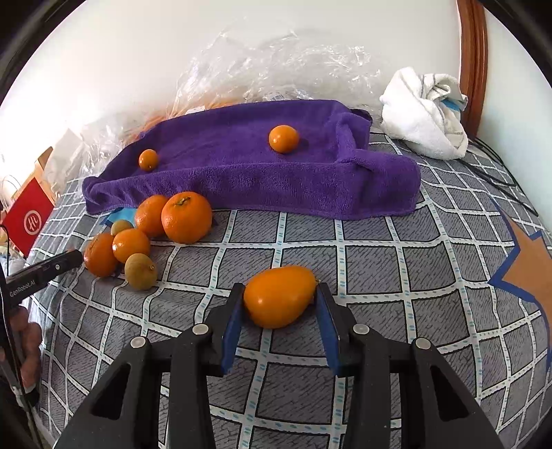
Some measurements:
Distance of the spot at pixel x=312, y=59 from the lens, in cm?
It's 28.6 cm away.
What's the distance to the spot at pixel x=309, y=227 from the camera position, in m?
Close to 0.157 m.
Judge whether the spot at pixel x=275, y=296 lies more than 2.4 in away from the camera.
yes
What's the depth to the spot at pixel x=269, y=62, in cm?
Approximately 31.8 cm.
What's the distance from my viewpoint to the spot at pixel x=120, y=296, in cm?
About 12.6 cm from the camera.
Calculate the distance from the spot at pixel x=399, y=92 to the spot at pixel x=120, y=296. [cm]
39.1 cm
